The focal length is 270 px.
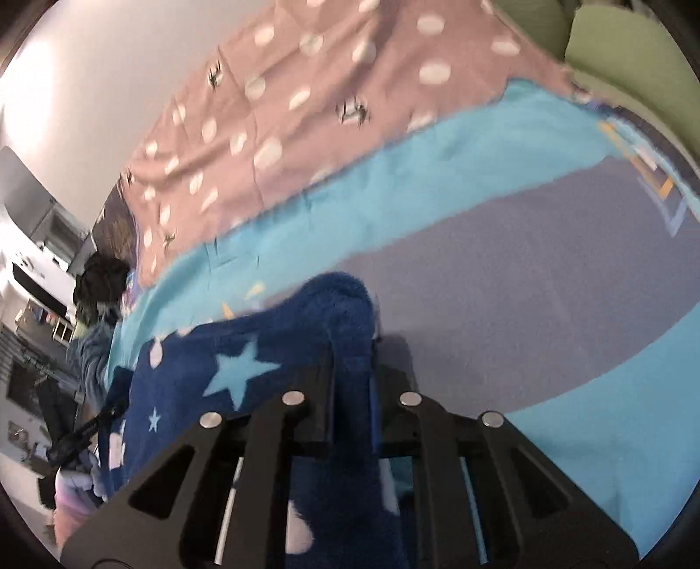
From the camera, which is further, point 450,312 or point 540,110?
point 540,110

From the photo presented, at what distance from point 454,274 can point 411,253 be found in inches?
1.69

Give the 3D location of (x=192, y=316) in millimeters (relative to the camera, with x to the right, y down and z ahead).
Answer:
(-298, 74, 438)

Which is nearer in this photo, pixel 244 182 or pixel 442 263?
pixel 442 263

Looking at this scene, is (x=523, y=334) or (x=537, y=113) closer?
(x=523, y=334)

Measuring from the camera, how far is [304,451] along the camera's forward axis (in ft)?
0.212

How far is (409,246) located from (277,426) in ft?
0.597

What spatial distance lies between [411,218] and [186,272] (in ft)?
1.586

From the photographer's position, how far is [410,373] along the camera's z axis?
0.143m

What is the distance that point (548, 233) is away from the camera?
160 mm

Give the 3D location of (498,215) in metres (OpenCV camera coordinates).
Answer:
(0.120, -0.051, 0.192)

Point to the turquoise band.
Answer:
[438, 175]

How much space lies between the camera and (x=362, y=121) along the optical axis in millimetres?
455

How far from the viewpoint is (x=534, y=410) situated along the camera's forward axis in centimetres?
9.9

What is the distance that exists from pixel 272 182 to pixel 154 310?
1.340 feet

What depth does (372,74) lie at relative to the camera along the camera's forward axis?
0.467 m

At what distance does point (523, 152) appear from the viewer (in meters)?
0.226

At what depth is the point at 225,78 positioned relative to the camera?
58.5 cm
